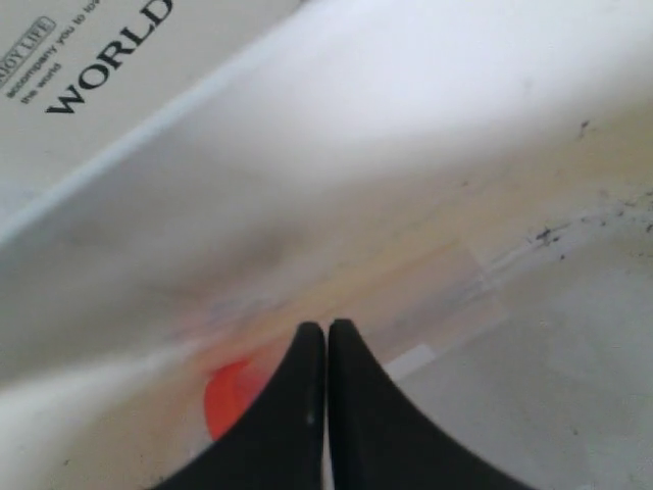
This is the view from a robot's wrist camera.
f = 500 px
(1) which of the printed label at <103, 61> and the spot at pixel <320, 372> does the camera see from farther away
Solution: That would be the printed label at <103, 61>.
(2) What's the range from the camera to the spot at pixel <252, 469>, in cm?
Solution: The spot at pixel <252, 469> sits about 6.3 centimeters away.
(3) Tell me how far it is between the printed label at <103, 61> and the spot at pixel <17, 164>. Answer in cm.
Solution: Around 5.1 centimeters, point to point.
